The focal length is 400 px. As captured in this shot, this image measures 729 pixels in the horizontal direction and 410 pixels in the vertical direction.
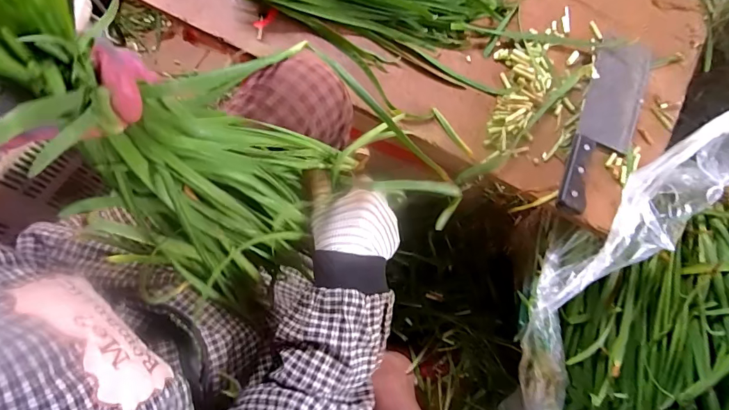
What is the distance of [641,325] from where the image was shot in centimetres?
49.5

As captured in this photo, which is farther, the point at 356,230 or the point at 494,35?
the point at 494,35

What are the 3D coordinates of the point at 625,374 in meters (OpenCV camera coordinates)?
(0.314, 0.204, 0.483)

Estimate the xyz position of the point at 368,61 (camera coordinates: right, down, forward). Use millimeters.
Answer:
(5, -192, 536)

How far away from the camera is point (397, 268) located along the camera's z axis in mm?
776

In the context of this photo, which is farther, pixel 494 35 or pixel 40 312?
pixel 494 35

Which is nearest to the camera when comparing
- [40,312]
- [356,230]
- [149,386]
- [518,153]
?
[40,312]

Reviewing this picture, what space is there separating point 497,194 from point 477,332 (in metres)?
0.313

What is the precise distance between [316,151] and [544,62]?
0.345m

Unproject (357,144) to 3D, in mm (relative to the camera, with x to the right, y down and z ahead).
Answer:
(-7, -63, 419)

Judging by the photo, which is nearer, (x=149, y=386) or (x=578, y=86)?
(x=149, y=386)

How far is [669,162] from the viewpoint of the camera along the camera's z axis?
1.394 feet

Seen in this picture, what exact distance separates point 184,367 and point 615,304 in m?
0.482

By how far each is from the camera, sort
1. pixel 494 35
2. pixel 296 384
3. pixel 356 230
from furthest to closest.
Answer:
pixel 494 35 > pixel 356 230 > pixel 296 384

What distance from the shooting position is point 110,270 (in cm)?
37.4

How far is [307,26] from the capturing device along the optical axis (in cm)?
55.4

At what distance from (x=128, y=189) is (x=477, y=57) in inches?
17.57

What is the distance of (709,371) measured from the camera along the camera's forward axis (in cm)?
45.3

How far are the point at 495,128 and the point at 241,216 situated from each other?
0.322 m

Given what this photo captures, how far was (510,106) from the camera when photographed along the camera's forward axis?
0.500 metres

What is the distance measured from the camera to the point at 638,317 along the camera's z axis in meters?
0.495

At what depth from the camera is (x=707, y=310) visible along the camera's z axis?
47.8 centimetres

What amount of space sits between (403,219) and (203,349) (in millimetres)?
510
